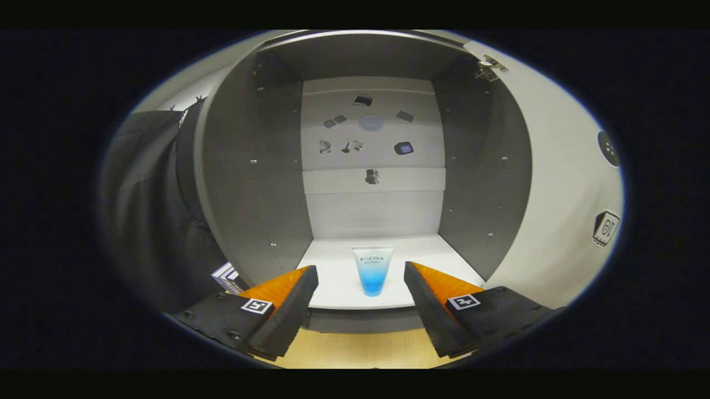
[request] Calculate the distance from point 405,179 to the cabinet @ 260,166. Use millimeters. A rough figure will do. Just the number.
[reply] 367
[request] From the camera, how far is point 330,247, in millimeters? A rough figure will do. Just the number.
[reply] 499
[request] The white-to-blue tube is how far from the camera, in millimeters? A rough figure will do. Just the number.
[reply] 261
